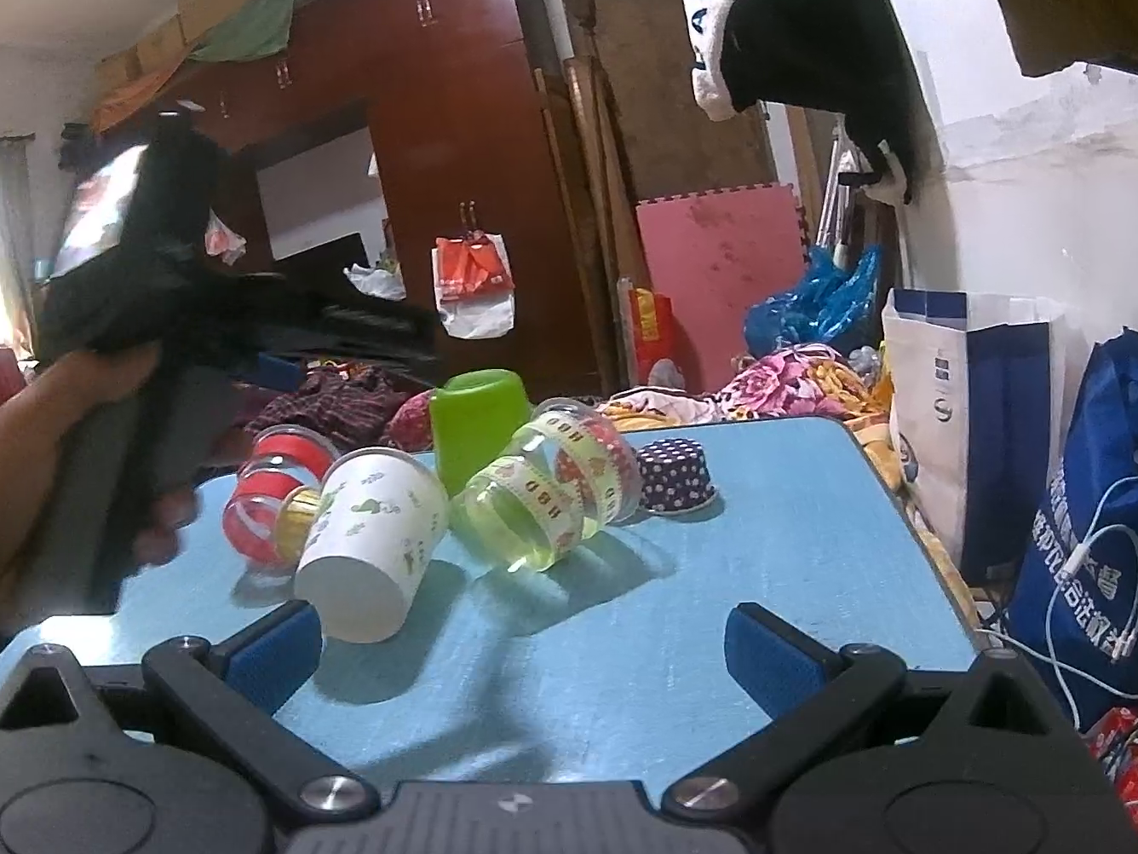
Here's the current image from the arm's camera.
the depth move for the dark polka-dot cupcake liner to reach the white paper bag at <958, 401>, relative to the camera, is farther
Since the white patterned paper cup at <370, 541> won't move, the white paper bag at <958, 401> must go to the left in the image to meet it.
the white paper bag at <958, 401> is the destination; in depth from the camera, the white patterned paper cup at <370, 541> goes farther
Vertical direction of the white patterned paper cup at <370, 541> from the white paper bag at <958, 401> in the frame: down
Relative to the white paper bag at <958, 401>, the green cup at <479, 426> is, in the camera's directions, 51.5 centimetres left, 4.9 centimetres down and 23.7 centimetres back.
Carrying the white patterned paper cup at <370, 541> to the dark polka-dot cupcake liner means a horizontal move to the right in the frame.
